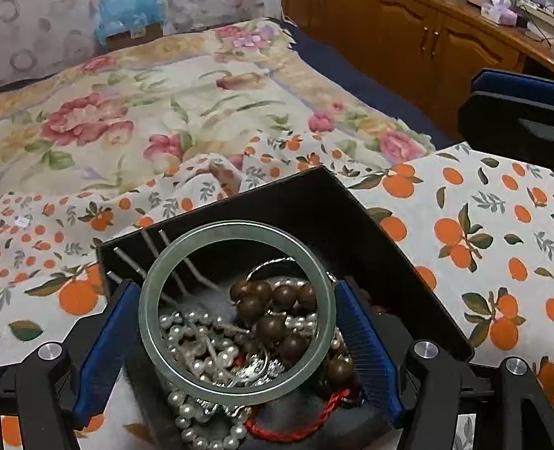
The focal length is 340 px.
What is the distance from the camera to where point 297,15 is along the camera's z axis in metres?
1.811

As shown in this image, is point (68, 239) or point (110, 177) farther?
point (110, 177)

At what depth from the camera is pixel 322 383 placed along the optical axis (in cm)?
15.6

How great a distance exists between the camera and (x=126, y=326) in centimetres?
9.4

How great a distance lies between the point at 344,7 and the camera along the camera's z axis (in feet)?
4.779

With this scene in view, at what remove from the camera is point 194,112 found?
798 mm

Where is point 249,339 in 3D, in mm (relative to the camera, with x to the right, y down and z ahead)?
(-13, 57, 162)

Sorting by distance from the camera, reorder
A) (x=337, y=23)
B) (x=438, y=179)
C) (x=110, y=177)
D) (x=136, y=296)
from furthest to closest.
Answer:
1. (x=337, y=23)
2. (x=110, y=177)
3. (x=438, y=179)
4. (x=136, y=296)

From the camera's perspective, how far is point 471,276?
211 millimetres

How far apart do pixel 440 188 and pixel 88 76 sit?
1113mm

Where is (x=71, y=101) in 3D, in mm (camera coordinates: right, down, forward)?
(-620, -369, 841)

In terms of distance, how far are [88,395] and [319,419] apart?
0.118 m

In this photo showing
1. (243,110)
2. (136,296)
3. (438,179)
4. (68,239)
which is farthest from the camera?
(243,110)

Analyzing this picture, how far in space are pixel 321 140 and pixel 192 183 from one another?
30.8 cm

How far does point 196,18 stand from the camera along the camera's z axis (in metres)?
1.639

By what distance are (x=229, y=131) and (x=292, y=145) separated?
164mm

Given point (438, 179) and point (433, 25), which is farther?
point (433, 25)

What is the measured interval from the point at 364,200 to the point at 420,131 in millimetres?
675

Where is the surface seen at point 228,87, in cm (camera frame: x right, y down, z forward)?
(-13.0, -38.4, 88.5)

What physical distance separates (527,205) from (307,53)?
1.005 m

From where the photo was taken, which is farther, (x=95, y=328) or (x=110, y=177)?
(x=110, y=177)

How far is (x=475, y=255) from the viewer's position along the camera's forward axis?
222mm

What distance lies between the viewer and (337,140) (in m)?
0.738
